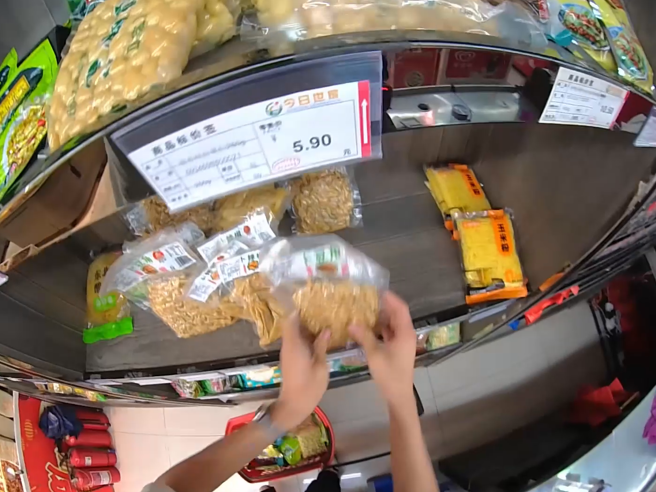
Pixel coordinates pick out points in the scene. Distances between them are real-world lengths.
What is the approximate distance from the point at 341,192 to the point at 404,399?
396 mm

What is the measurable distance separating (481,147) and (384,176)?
24.9 cm

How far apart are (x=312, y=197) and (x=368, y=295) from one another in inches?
10.22

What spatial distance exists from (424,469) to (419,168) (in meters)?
0.622

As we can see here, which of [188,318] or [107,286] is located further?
[188,318]

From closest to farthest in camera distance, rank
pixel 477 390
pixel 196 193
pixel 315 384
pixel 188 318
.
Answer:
pixel 196 193
pixel 315 384
pixel 188 318
pixel 477 390

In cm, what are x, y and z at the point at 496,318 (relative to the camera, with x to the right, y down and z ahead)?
(54.5, 22.1, 79.0)

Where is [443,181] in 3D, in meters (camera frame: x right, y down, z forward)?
(0.253, -0.142, 0.584)

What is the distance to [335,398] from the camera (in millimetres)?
1376

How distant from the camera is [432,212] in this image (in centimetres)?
63.7

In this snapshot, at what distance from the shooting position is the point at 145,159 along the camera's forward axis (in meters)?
0.094

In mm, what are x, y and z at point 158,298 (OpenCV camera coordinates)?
(-309, 91, 452)

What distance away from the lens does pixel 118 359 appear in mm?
500

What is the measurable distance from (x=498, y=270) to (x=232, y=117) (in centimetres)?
56.3

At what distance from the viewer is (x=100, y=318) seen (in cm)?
55.8

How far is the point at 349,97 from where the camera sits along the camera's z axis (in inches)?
3.75

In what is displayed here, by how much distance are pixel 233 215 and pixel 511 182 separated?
1.846 feet

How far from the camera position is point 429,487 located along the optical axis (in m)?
0.301

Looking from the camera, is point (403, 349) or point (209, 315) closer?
point (403, 349)

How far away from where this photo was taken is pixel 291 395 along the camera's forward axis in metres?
0.336

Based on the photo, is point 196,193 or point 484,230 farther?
point 484,230

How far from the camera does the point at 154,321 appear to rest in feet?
1.806

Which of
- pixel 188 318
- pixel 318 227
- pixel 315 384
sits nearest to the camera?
pixel 315 384
